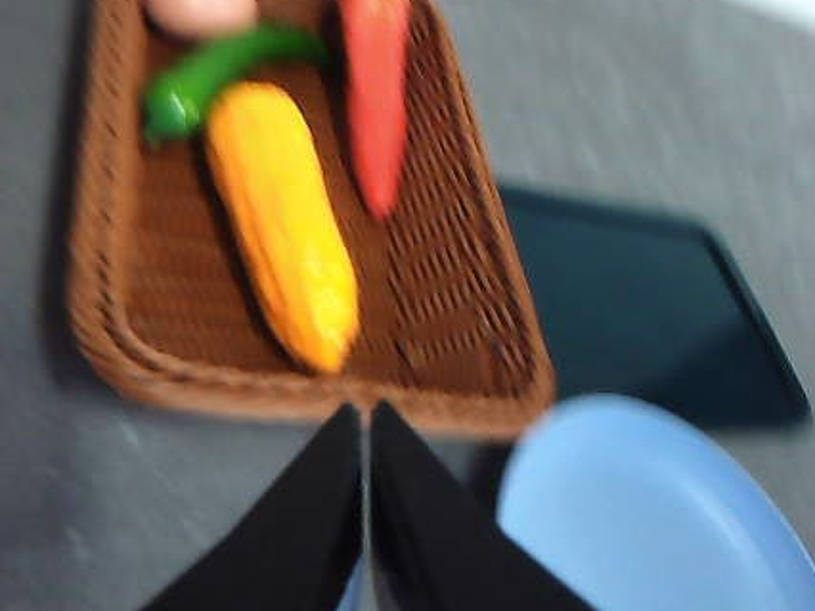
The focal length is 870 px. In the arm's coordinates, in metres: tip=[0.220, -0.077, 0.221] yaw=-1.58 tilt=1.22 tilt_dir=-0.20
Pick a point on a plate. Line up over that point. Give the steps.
Plate: pixel (678, 543)
Going straight down, the gripper lands: below the image
Offset right in the image: about 0.271 m
Offset up in the image: about 0.133 m
Image right, in the arm's axes = (cos(yaw), sin(yaw)) = (cos(-1.58), sin(-1.58)) = (-0.009, -1.000)
Image up, in the arm's axes = (-sin(yaw), cos(yaw)) = (1.000, -0.009)
Move = offset right * image right + offset up * image up = 0.271 * (-0.009, -1.000) + 0.133 * (1.000, -0.009) = (0.131, -0.272) m
Goal = tip + move = (0.220, -0.077) + (0.131, -0.272) = (0.351, -0.349) m
Length of the move = sqrt(0.131^2 + (-0.272)^2) = 0.302 m
Already lined up (within 0.02 m)? 0.302 >= 0.02, so no
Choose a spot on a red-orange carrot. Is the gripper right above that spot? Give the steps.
Red-orange carrot: pixel (375, 81)
Going straight down, the gripper lands: below the image
Offset right in the image: about 0.072 m
Offset up in the image: about 0.310 m
Image right, in the arm's axes = (cos(yaw), sin(yaw)) = (cos(-1.58), sin(-1.58)) = (-0.009, -1.000)
Image up, in the arm's axes = (-sin(yaw), cos(yaw)) = (1.000, -0.009)
Move = offset right * image right + offset up * image up = 0.072 * (-0.009, -1.000) + 0.310 * (1.000, -0.009) = (0.309, -0.075) m
Goal = tip + move = (0.220, -0.077) + (0.309, -0.075) = (0.529, -0.152) m
Length of the move = sqrt(0.309^2 + (-0.075)^2) = 0.318 m
Lined up (within 0.02 m)? 0.318 >= 0.02, so no
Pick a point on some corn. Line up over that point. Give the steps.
Corn: pixel (280, 221)
Going straight down, the gripper lands: below the image
Offset right in the image: about 0.029 m
Offset up in the image: about 0.186 m
Image right, in the arm's axes = (cos(yaw), sin(yaw)) = (cos(-1.58), sin(-1.58)) = (-0.009, -1.000)
Image up, in the arm's axes = (-sin(yaw), cos(yaw)) = (1.000, -0.009)
Move = offset right * image right + offset up * image up = 0.029 * (-0.009, -1.000) + 0.186 * (1.000, -0.009) = (0.186, -0.031) m
Goal = tip + move = (0.220, -0.077) + (0.186, -0.031) = (0.406, -0.108) m
Length of the move = sqrt(0.186^2 + (-0.031)^2) = 0.189 m
Already lined up (within 0.02 m)? 0.189 >= 0.02, so no
